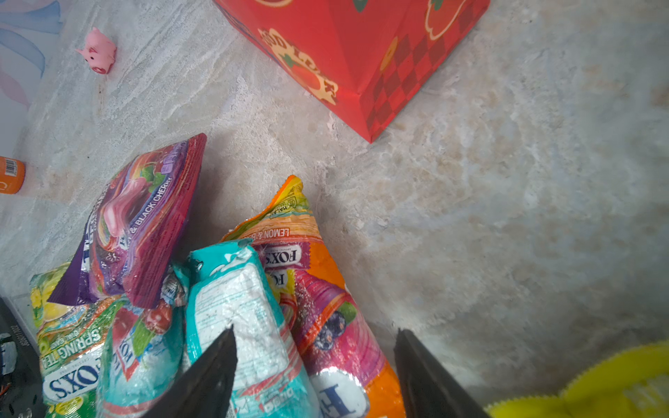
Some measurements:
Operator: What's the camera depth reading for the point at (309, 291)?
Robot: 6 inches
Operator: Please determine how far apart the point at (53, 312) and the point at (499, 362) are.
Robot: 15 inches
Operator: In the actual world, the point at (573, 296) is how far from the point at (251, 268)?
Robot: 7 inches
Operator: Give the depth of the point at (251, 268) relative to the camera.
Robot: 5 inches
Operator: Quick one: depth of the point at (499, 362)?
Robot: 5 inches
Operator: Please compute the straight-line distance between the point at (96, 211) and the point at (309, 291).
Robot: 8 inches
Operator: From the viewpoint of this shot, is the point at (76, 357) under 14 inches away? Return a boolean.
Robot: True
